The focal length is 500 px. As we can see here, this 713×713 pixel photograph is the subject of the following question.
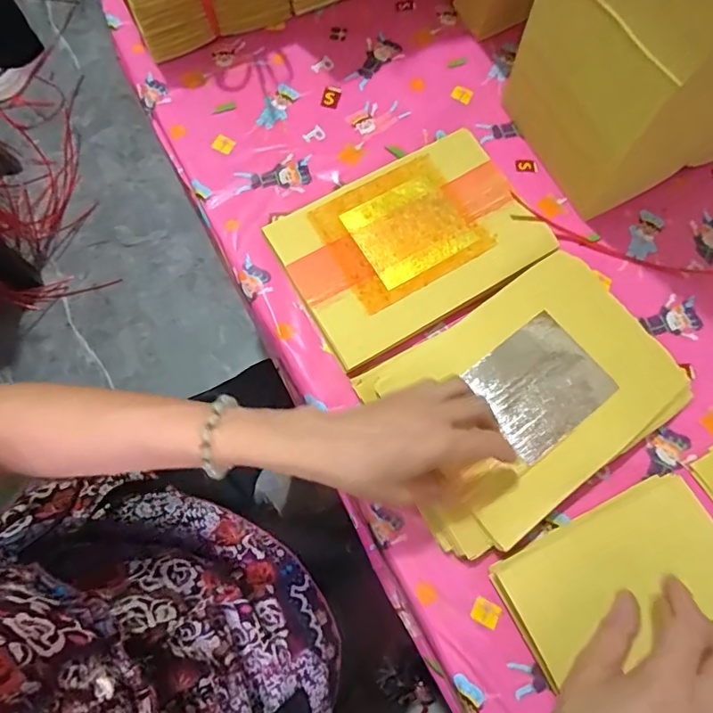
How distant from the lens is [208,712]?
16.04 inches

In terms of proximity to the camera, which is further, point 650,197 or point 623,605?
point 650,197

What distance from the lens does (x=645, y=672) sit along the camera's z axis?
282 millimetres

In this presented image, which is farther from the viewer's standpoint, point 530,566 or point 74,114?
point 74,114

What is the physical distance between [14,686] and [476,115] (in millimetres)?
587

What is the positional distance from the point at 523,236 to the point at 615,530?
0.266 meters

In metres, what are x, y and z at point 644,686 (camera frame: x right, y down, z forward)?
(0.159, 0.182, 0.278)

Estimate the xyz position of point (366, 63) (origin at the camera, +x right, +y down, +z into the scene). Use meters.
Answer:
(0.011, -0.320, 0.551)

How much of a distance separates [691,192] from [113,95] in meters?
1.529

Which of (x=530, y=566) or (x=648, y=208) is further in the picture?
(x=648, y=208)

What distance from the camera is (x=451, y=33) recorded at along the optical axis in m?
0.566

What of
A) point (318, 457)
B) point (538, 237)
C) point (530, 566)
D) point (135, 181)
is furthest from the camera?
point (135, 181)

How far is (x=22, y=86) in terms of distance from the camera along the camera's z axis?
144.1 cm

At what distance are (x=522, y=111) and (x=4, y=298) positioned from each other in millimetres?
1246

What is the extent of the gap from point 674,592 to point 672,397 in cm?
17.4

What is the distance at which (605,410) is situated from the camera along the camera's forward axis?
41.3 cm

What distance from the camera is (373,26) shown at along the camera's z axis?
1.843 ft

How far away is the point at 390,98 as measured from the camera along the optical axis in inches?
21.15

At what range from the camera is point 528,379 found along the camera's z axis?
1.385 feet

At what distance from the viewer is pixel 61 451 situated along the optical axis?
316 mm

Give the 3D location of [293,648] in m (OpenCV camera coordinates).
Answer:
(-0.063, 0.294, 0.508)

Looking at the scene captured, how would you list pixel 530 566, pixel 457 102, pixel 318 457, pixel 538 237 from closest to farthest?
pixel 318 457 < pixel 530 566 < pixel 538 237 < pixel 457 102

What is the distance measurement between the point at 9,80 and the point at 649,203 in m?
1.683
